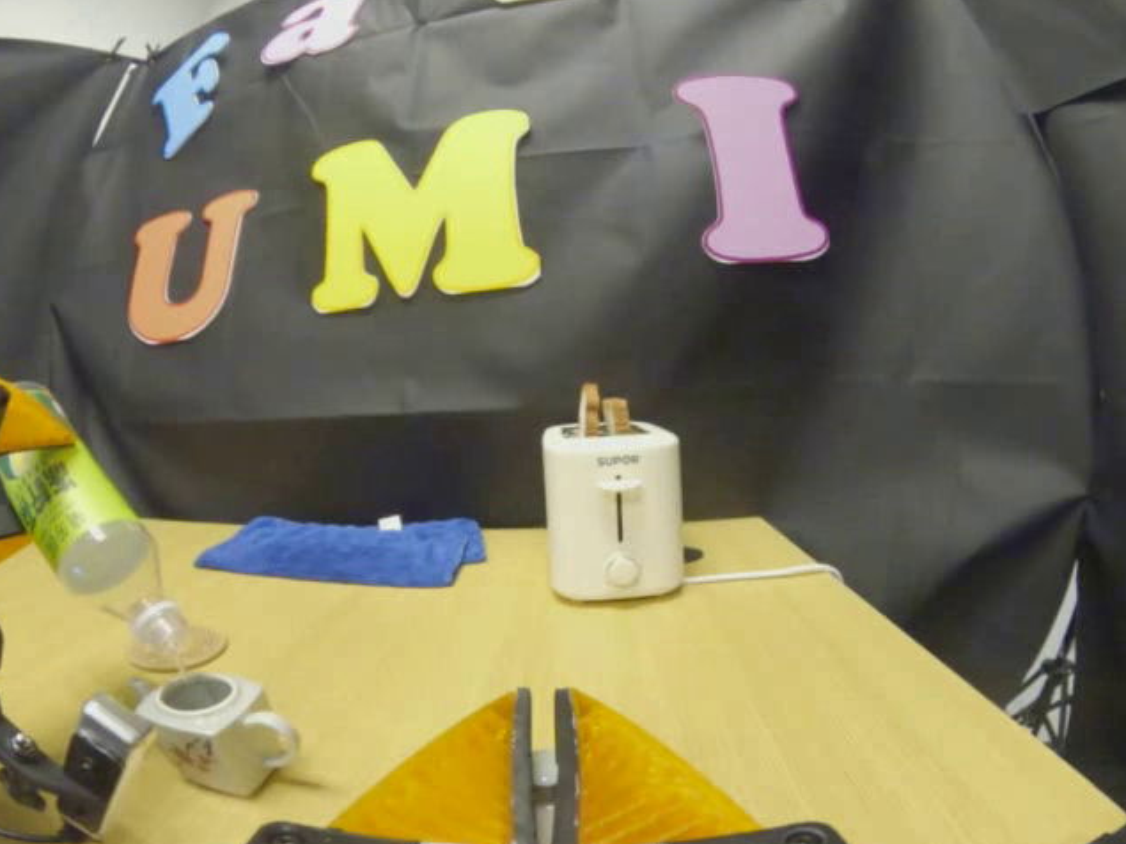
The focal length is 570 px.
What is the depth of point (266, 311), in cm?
79.6
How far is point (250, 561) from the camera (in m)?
0.613
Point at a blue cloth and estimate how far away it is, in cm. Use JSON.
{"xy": [321, 552], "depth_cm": 64.2}
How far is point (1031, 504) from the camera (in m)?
0.487
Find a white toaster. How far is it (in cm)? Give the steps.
Pixel: (612, 472)
Endpoints: (546, 515), (682, 506)
Size in the image = sqrt((682 - 546)^2 + (515 - 506)^2) = 136 px
True size: about 12.4 cm
Depth = focal length * true size / size in the image = 570 * 12.4 / 136 = 52.0 cm
